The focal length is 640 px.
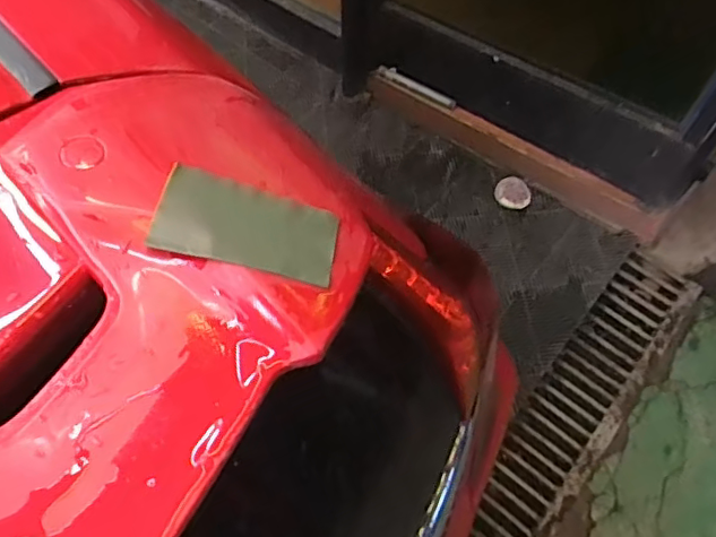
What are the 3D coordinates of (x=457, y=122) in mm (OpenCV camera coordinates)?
(368, -540, 2378)

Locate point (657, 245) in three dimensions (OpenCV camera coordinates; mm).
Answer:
(1038, -79, 2237)

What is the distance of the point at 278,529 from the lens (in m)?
0.827

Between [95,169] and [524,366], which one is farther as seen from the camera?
[524,366]

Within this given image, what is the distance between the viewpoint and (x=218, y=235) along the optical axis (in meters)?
0.413

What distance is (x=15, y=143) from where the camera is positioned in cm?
42.8

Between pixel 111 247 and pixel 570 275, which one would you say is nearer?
pixel 111 247

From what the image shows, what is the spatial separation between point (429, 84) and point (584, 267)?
873mm

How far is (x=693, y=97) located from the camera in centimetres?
204.0

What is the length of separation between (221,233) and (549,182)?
204.8 cm

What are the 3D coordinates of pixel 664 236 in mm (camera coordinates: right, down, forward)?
(1074, -111, 2262)

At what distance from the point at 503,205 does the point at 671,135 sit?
581 millimetres

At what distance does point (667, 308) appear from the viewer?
7.083ft

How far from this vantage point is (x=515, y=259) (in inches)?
84.46

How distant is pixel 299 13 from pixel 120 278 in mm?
2384

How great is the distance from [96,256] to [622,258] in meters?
2.093

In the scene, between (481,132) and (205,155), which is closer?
(205,155)

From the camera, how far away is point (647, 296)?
85.56 inches

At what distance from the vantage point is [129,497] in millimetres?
338

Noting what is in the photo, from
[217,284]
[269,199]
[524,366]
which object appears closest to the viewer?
[217,284]

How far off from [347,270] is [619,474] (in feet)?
5.419

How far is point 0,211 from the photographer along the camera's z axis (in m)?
0.416

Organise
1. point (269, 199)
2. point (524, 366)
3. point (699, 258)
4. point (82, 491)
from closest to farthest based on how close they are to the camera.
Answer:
point (82, 491)
point (269, 199)
point (524, 366)
point (699, 258)
